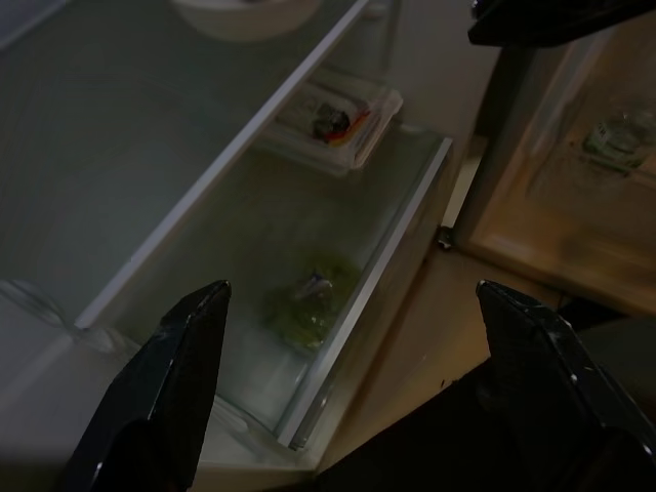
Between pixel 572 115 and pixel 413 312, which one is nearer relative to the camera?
pixel 572 115

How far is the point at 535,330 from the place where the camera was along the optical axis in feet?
0.27

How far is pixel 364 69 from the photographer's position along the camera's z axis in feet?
1.94

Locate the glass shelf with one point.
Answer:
(220, 170)

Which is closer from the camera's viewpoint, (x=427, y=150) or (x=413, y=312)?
(x=427, y=150)

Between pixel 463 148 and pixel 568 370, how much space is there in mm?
618

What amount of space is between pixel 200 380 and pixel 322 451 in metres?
0.65

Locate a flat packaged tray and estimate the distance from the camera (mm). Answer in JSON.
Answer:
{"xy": [334, 116], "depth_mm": 547}

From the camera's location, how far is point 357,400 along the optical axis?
78.7cm

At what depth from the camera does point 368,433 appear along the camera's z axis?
0.76 meters

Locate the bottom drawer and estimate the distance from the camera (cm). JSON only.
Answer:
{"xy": [399, 235], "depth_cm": 54.9}

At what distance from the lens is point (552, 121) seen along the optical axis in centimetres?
49.9

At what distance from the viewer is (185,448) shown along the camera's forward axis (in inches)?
3.05

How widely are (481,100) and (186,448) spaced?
588 mm

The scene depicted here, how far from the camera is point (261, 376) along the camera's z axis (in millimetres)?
511

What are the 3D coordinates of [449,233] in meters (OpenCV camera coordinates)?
(0.240, -0.029, 0.860)

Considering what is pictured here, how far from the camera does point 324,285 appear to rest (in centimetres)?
58.5

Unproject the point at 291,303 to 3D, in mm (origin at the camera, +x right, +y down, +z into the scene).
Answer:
(-56, 77, 567)

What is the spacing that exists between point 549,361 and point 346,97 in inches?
21.14

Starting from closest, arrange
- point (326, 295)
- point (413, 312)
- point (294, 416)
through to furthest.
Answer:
point (294, 416) < point (326, 295) < point (413, 312)
